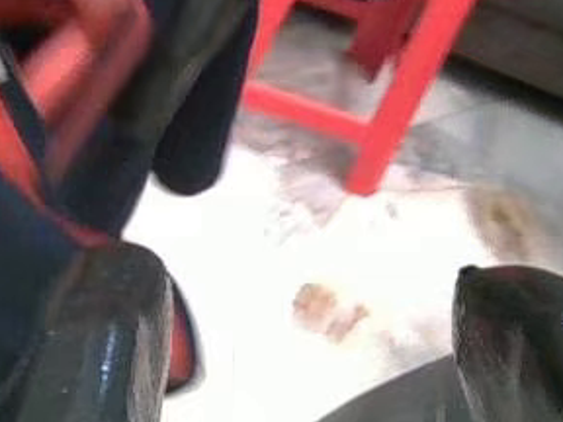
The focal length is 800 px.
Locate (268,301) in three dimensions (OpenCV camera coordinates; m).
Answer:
(-0.017, 0.119, 1.034)

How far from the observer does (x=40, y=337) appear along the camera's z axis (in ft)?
0.25

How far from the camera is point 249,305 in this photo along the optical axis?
1021mm

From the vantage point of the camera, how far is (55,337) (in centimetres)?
7.4

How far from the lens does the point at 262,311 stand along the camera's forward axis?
3.355 ft

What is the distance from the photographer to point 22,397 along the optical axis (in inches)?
2.58

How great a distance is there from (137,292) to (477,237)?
3.929 ft

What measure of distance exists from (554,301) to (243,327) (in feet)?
3.05

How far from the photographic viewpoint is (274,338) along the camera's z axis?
1007mm

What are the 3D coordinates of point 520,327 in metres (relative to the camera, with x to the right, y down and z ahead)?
(0.024, 0.012, 0.082)

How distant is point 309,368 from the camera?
3.296 ft

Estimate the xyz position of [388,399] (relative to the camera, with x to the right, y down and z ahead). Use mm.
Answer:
(52, 93, 394)

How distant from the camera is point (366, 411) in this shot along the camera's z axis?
1.333 ft

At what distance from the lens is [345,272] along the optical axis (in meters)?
1.10
